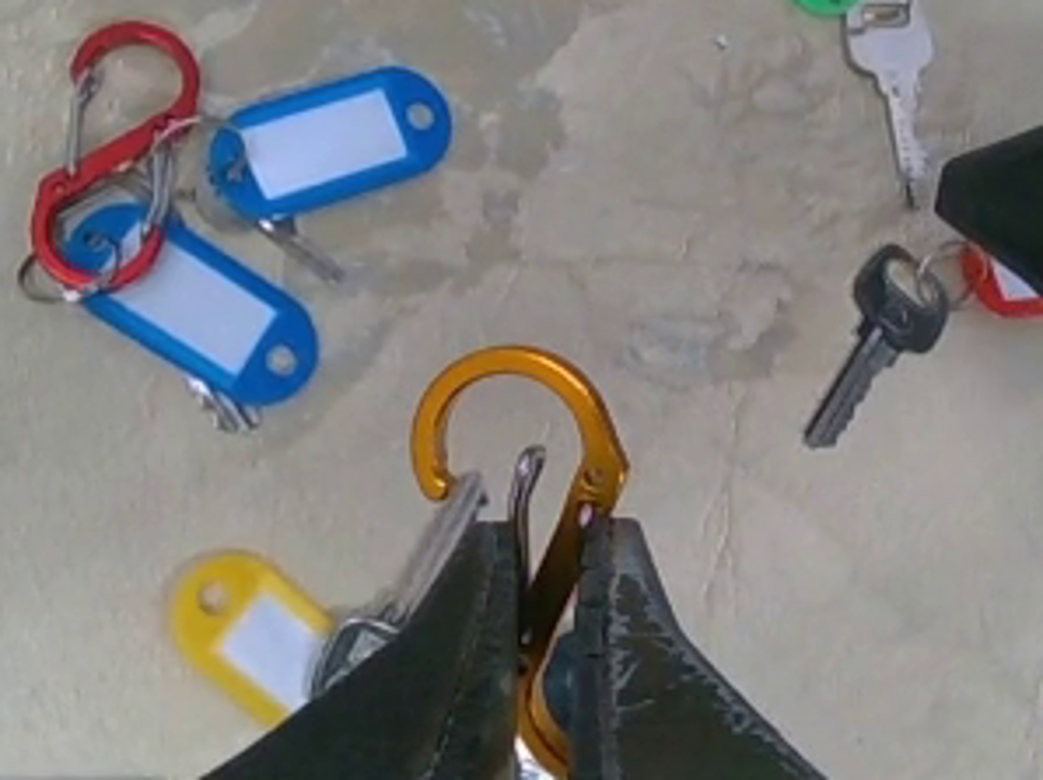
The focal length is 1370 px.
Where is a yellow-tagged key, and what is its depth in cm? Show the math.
Pixel: (250, 631)
Opposite edges: (208, 676), (290, 581)
Size in pixels = √((290 - 208)² + (676 - 581)²) = 125 px
True size ≈ 2.2 cm
Distance = focal length × true size / size in pixels = 1370 × 2.2 / 125 = 24.1 cm
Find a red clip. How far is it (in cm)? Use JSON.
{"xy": [106, 141], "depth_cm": 24.7}
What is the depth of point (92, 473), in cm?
23.9
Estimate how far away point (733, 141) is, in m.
0.30
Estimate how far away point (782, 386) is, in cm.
29.9
